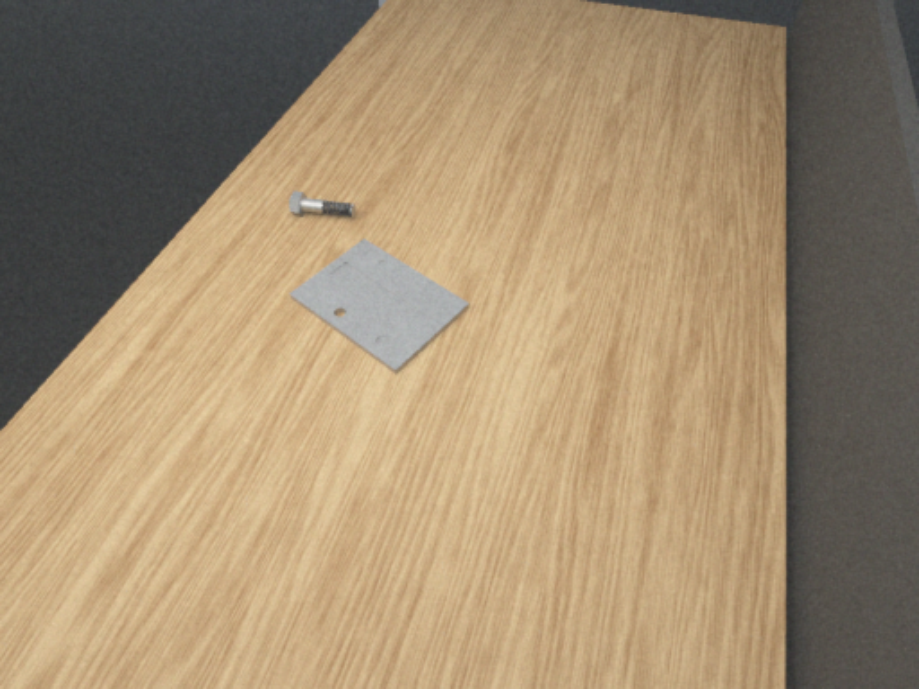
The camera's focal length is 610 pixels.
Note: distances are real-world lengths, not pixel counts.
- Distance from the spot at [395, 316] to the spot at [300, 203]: 9.8 in
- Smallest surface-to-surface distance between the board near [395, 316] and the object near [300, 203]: 1.9 in
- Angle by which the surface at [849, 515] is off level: 90°
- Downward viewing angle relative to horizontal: 52°
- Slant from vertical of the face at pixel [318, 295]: 90°
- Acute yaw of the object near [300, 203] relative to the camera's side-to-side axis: 10°
